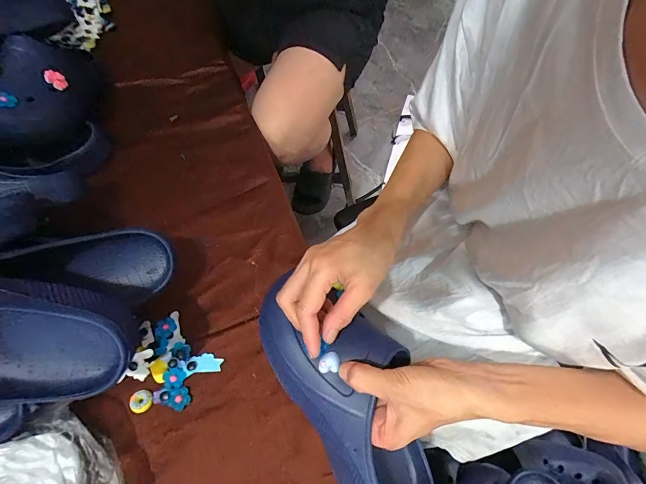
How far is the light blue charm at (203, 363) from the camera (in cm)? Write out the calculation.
Opposite edges: (182, 367), (224, 361)
True size ≈ 5.0 cm
Size in pixels = √((224 − 182)² + (367 − 361)²) = 42 px
Focal length ≈ 330 px
Distance from the camera = focal length × true size / size in pixels = 330 × 5.0 / 42 = 39.3 cm
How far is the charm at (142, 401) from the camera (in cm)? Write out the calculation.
Opposite edges: (128, 401), (153, 401)
True size ≈ 2.8 cm
Size in pixels = 153 − 128 = 25 px
Distance from the camera = focal length × true size / size in pixels = 330 × 2.8 / 25 = 37.0 cm
